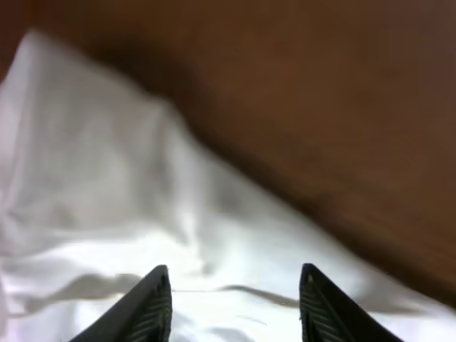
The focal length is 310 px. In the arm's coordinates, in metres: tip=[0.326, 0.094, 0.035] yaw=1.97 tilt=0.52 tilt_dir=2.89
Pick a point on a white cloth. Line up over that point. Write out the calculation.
White cloth: at (119, 200)
Going straight down, the gripper lands at: (201, 241)
Offset right in the picture ~ -0.035 m
Offset up in the picture ~ 0.019 m
Picture right, in the arm's axes = (cos(yaw), sin(yaw)) = (cos(1.97), sin(1.97)) = (-0.389, 0.921)
Picture up, in the arm's axes = (-sin(yaw), cos(yaw)) = (-0.921, -0.389)
Move = offset right * picture right + offset up * picture up = -0.035 * (-0.389, 0.921) + 0.019 * (-0.921, -0.389) = (-0.004, -0.040) m
New position = tip + move = (0.326, 0.094) + (-0.004, -0.040) = (0.322, 0.054) m
Length of the move = sqrt((-0.004)**2 + (-0.040)**2) = 0.040 m
Already lined up (within 0.02 m)? 0.040 >= 0.02, so no
